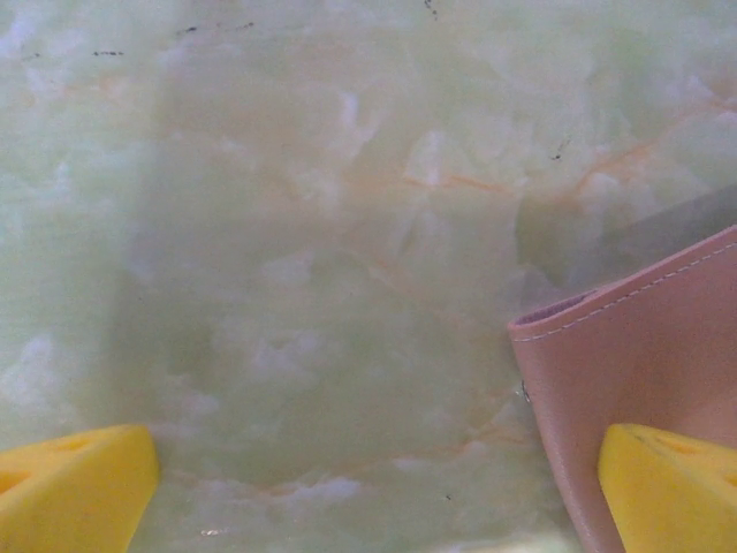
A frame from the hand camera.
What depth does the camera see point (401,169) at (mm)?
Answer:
97
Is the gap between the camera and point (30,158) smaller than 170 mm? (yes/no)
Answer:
yes
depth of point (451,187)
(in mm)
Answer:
99
